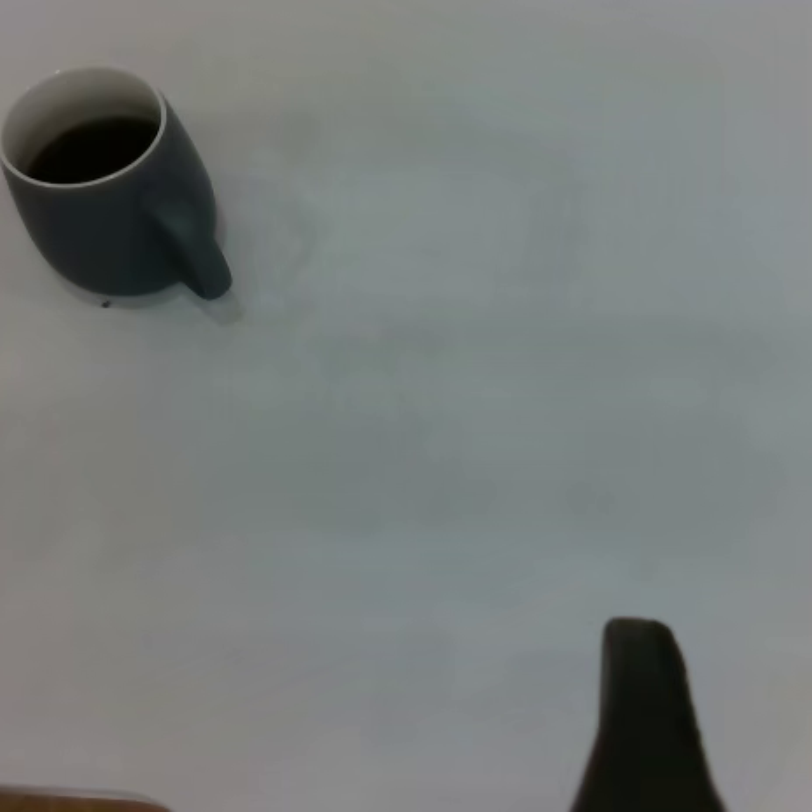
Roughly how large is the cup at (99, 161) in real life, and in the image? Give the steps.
Physical size ≈ 11.5 cm
Edges: (65, 70), (150, 292)
Apparent size = √((150 - 65)² + (292 - 70)²) = 238 px
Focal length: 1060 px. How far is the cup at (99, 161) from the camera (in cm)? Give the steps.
Distance from the camera = focal length × physical size / apparent size = 1060 × 11.5 / 238 = 51.2 cm
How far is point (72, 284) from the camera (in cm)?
56.3
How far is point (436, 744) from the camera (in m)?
0.448
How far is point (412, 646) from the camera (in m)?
0.468
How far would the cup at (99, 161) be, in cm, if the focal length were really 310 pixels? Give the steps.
Distance from the camera = focal length × physical size / apparent size = 310 × 11.5 / 238 = 15.0 cm
